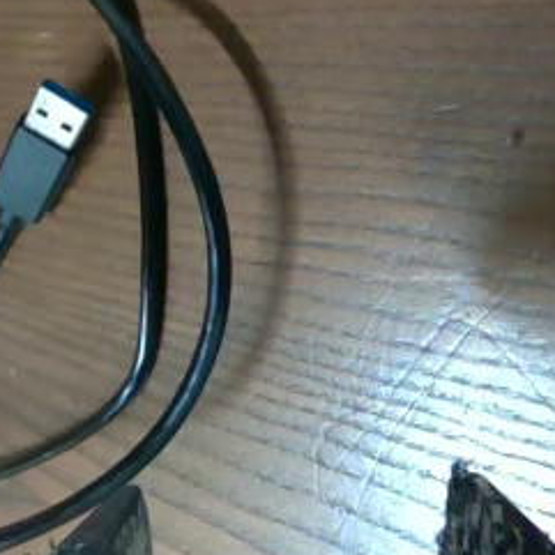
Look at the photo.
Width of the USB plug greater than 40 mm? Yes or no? No.
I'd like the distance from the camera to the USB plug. ~174 mm.
